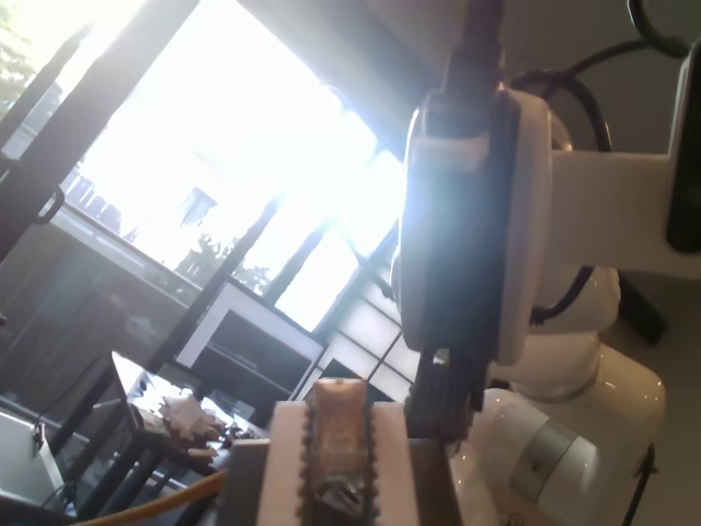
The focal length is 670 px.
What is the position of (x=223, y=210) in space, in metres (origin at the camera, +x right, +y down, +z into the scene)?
(-0.622, -0.277, 3.252)

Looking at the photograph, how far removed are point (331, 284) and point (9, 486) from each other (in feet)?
7.11

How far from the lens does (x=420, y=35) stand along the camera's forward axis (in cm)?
278.4

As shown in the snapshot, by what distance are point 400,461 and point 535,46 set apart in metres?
2.62

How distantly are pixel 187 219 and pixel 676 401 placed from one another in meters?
2.39

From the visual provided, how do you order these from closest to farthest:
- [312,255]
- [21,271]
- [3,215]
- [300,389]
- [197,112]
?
[3,215], [300,389], [21,271], [197,112], [312,255]

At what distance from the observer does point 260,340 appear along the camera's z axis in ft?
8.01

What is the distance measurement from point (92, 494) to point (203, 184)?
5.267ft

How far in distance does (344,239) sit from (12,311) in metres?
1.59

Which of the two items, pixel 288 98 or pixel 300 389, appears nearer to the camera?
pixel 300 389

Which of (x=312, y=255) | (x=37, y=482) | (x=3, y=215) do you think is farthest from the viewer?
(x=312, y=255)

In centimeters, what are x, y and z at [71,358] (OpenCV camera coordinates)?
(-125.3, 40.6, 301.2)

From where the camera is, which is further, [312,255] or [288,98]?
[312,255]

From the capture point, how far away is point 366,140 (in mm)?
3509

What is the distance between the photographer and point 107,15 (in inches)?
107.69

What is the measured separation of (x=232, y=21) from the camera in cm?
305.0

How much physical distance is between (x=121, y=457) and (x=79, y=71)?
161.7cm

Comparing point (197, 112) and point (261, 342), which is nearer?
point (261, 342)

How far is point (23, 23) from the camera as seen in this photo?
8.683 ft

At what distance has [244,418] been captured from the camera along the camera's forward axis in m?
2.52

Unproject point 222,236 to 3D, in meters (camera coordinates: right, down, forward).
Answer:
(-0.631, -0.155, 3.268)

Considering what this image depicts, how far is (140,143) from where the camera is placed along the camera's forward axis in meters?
3.02

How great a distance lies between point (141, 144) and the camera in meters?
3.02
